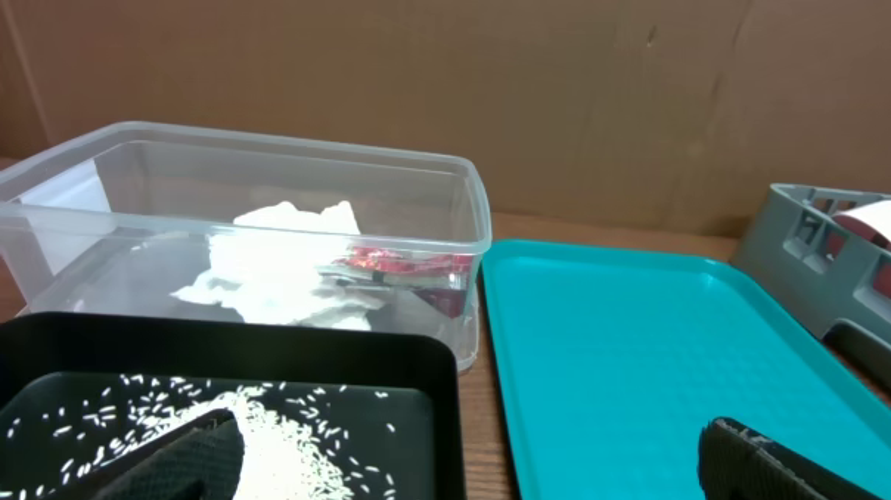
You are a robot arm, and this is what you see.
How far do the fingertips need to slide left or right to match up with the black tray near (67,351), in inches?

It's 9.9 inches to the left.

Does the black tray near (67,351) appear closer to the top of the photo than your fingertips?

Yes.

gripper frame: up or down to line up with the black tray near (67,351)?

Shift down.

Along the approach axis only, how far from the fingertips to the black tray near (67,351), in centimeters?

Approx. 17.0 centimeters.

